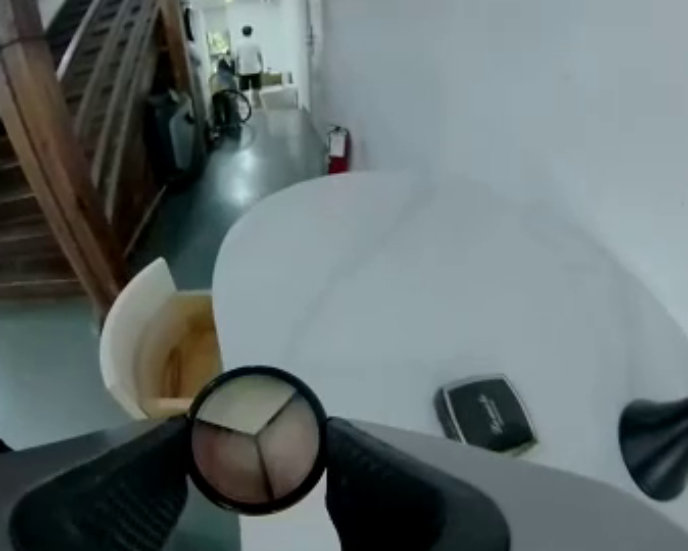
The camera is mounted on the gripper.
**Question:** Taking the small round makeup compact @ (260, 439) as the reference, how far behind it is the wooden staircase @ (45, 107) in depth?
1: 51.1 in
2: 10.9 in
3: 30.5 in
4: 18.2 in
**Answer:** 4

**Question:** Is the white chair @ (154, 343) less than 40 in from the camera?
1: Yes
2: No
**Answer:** 1

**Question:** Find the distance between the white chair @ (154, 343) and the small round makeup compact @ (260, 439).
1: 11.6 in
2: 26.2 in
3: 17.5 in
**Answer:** 3

